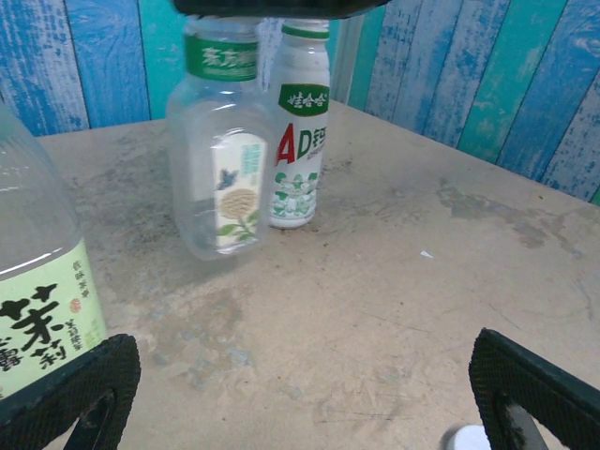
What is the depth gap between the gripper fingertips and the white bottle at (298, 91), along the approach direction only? 10.0 inches
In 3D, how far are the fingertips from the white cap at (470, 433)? 7.6 inches
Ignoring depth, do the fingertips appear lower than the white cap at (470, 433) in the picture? no
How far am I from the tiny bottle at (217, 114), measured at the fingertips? 5.8 inches
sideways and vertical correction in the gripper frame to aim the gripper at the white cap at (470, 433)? 4.1 inches to the right, 5.7 inches down
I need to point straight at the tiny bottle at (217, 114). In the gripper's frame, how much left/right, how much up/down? 1.9 inches to the left, 1.4 inches up
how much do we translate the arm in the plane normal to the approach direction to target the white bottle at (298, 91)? 0.2 inches to the left, 1.3 inches up
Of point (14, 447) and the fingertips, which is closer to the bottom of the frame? point (14, 447)
